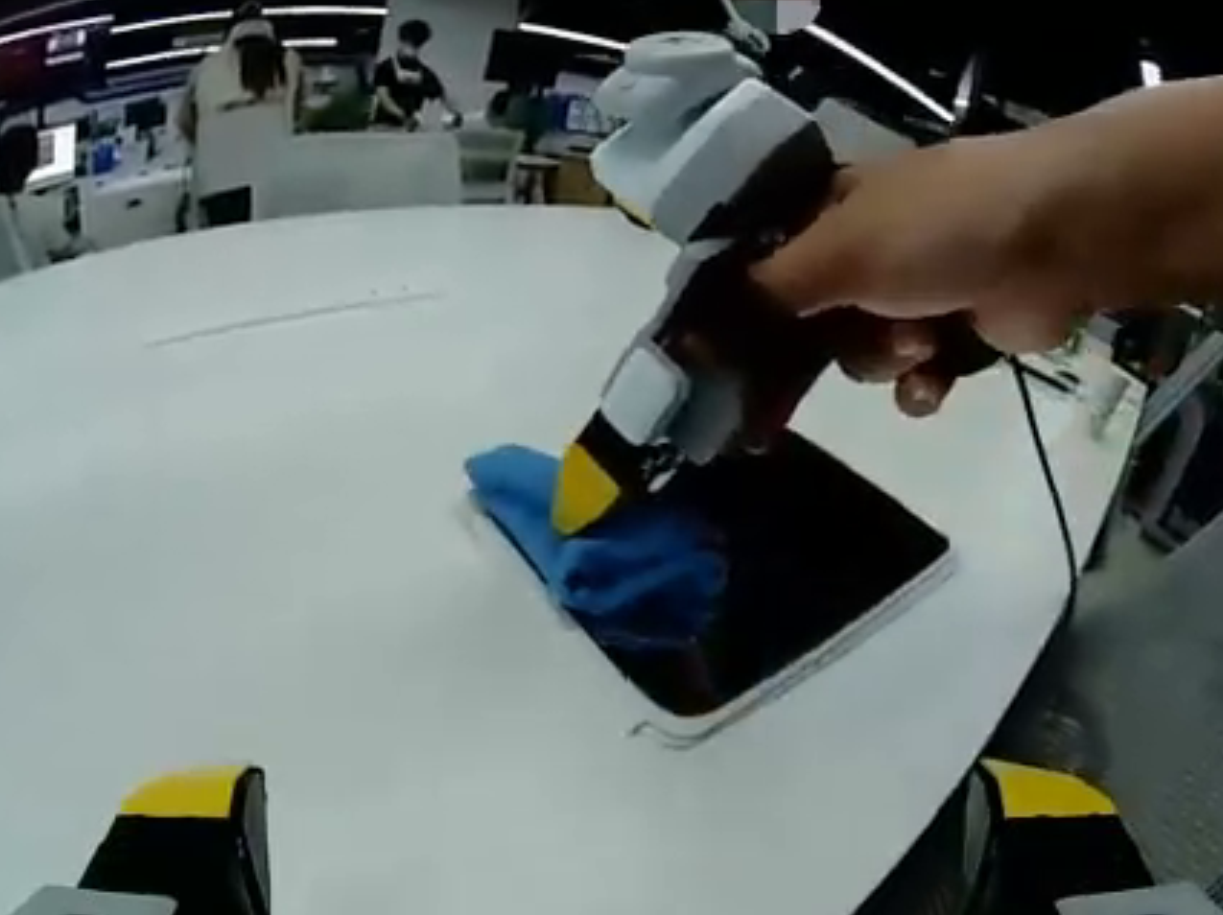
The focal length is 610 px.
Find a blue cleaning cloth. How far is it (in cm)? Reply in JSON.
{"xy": [648, 571], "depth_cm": 24.0}
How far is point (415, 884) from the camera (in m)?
0.153
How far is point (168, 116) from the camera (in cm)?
300.1
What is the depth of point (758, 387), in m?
0.197
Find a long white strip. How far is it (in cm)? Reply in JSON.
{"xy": [873, 58], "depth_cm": 333.9}
